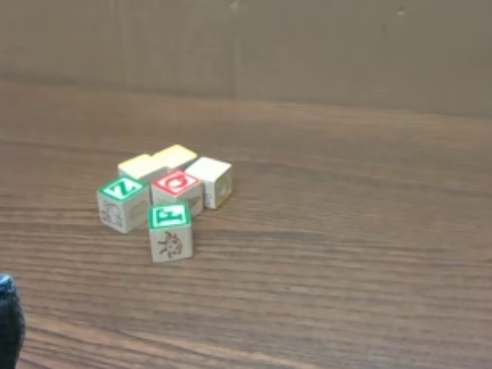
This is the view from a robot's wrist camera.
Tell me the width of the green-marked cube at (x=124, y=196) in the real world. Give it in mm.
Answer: 40 millimetres
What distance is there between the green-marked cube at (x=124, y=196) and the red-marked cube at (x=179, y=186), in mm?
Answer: 43 millimetres
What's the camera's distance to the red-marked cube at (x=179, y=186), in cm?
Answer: 41.8 centimetres
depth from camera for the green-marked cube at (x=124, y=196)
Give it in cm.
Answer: 40.3 centimetres
